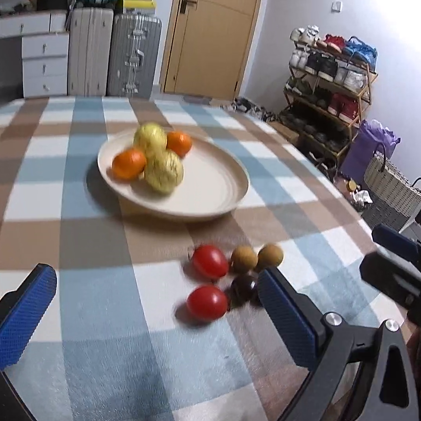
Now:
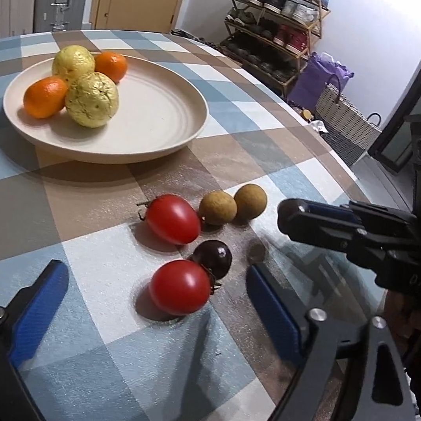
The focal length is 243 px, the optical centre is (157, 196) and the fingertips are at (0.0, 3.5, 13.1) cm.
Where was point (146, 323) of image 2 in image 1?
[180, 325]
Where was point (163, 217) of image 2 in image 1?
[203, 258]
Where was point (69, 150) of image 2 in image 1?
[144, 206]
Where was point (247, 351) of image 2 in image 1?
[248, 361]
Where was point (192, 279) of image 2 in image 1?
[216, 298]
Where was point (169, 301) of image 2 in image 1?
[197, 310]
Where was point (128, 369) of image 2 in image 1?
[160, 353]
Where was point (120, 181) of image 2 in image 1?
[178, 232]
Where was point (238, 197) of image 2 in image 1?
[260, 252]
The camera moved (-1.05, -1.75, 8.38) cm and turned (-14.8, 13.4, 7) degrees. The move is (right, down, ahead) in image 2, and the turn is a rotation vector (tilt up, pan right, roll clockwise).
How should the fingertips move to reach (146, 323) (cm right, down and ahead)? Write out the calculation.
Match in image 1: (180, 325)
Lens distortion: significant, but it mostly cancels in the depth
Without the rotation = (180, 325) rotated by (14.8, -13.4, -7) degrees = (134, 253)
Disparity in y = 253 − 323 = -70 px
Pixels from centre = 253 − 196 = 57 px
Depth = (focal length × move down − pixels from centre × move ahead) / disparity = (243 × (-1.75) − 57 × 8.38) / (-70) = (-425.25 − 477.66) / (-70) = -902.91 / (-70) = 12.9 cm
Right of the camera ≈ -0.6 cm
Down from the camera ≈ 7.6 cm
From the fingertips = (right, down, depth) − fingertips = (-0.6, 7.6, 12.9) − (0.0, 3.5, 13.1) = (-0.6, 4.1, -0.2) cm
If I closed now, would that point be between the fingertips? no
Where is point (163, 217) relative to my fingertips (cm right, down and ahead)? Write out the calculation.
Match in image 1: (203, 258)
Lens distortion: too large to triangulate
Depth by eye ≈ 16.2 cm
Right of the camera = (x − centre x) × depth / focal length = (163 − 157) × 16.2 / 243 = 0.4 cm
Down from the camera = (y − centre y) × depth / focal length = (217 − 196) × 16.2 / 243 = 1.4 cm
From the fingertips = (right, down, depth) − fingertips = (0.4, 1.4, 16.2) − (0.0, 3.5, 13.1) = (0.4, -2.1, 3.1) cm
If I closed now, would that point be between the fingertips? no
